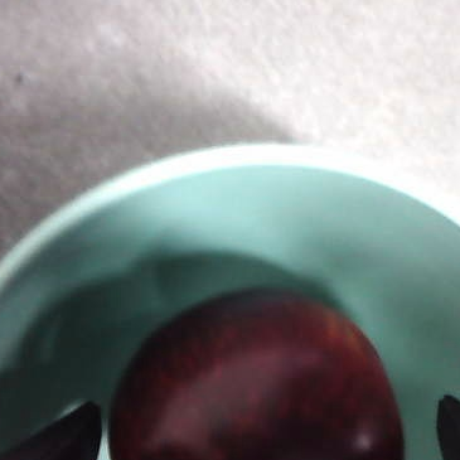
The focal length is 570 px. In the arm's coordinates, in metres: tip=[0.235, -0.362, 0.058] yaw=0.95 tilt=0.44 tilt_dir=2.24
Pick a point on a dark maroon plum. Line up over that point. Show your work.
Dark maroon plum: pixel (256, 436)
Going straight down, the gripper lands at: (276, 415)
Error right in the picture ≈ -0.007 m
Error up in the picture ≈ 0.001 m
Picture right, in the arm's axes = (cos(yaw), sin(yaw)) = (cos(0.95), sin(0.95)) = (0.582, 0.813)
Picture up, in the arm's axes = (-sin(yaw), cos(yaw)) = (-0.813, 0.582)
Move = error right * picture right + error up * picture up = -0.007 * (0.582, 0.813) + 0.001 * (-0.813, 0.582) = (-0.005, -0.005) m
Goal = tip + move = (0.235, -0.362) + (-0.005, -0.005) = (0.230, -0.367) m
Distance to move = sqrt((-0.005)^2 + (-0.005)^2) = 0.007 m
Lined up to begin with (within 0.02 m)? 0.007 < 0.02, so yes
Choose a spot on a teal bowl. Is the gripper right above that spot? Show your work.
Teal bowl: pixel (275, 214)
Going straight down, the gripper lands at: (276, 415)
Error right in the picture ≈ -0.001 m
Error up in the picture ≈ 0.044 m
Picture right, in the arm's axes = (cos(yaw), sin(yaw)) = (cos(0.95), sin(0.95)) = (0.582, 0.813)
Picture up, in the arm's axes = (-sin(yaw), cos(yaw)) = (-0.813, 0.582)
Move = error right * picture right + error up * picture up = -0.001 * (0.582, 0.813) + 0.044 * (-0.813, 0.582) = (-0.036, 0.025) m
Goal = tip + move = (0.235, -0.362) + (-0.036, 0.025) = (0.199, -0.337) m
Distance to move = sqrt((-0.036)^2 + 0.025^2) = 0.044 m
Lined up (within 0.02 m)? 0.044 >= 0.02, so no
